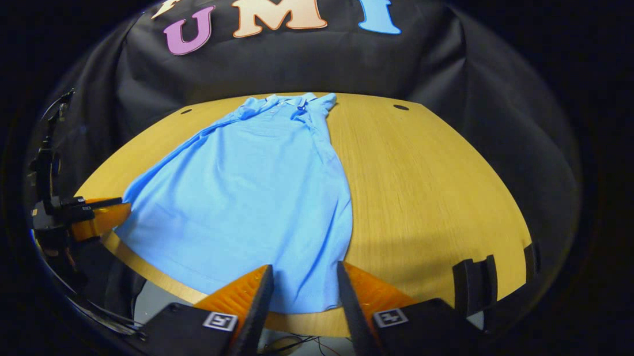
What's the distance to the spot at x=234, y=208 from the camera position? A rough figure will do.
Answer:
8 in
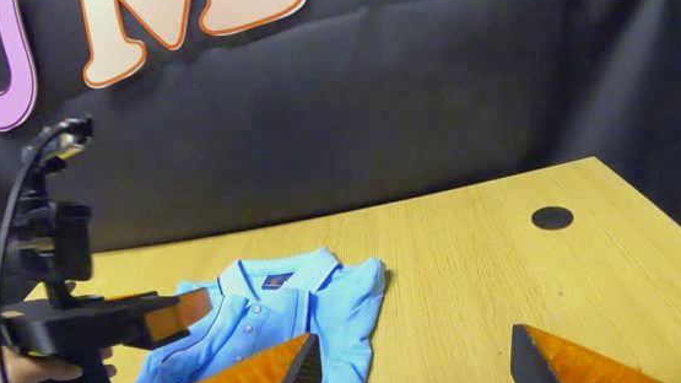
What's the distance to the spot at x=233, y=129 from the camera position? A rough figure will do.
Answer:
22 in
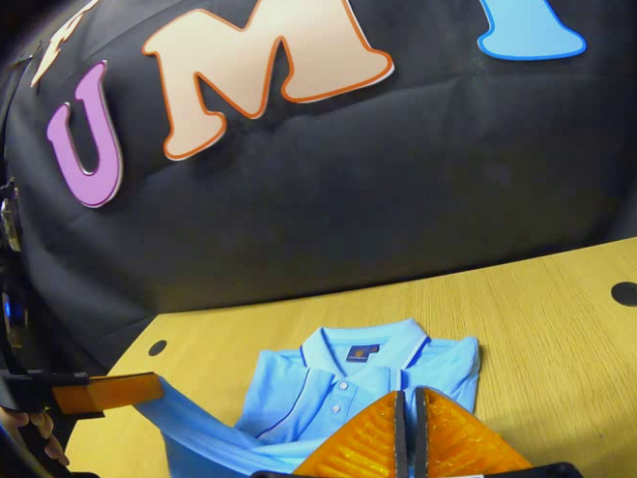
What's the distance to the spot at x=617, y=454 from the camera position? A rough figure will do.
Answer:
4 in
